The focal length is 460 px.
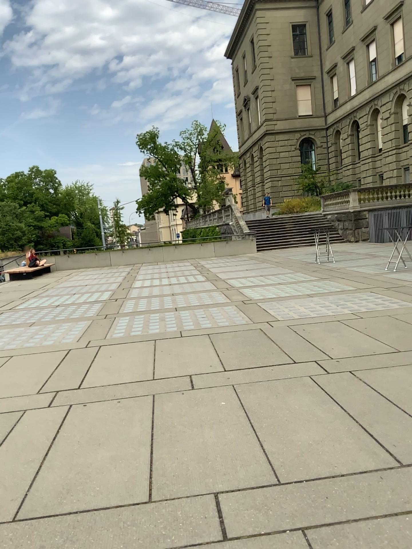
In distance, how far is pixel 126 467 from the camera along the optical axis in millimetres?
2926

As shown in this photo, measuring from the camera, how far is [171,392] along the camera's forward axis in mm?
4203

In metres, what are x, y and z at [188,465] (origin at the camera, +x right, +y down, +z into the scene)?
(-0.11, 1.22, 2.89)

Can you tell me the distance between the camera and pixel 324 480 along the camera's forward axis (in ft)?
8.54

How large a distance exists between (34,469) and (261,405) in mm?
1758

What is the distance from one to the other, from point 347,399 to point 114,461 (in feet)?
6.29

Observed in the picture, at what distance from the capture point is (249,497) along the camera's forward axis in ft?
8.22

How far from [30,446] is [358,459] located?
2286mm

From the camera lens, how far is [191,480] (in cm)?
272

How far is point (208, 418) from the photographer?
3574mm

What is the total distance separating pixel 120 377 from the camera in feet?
15.5

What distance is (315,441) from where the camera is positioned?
3057 millimetres

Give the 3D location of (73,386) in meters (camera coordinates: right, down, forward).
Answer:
(-1.34, 1.13, 4.57)

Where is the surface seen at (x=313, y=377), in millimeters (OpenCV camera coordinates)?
(997, 979, 4273)

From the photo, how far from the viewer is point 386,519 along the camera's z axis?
2242 millimetres
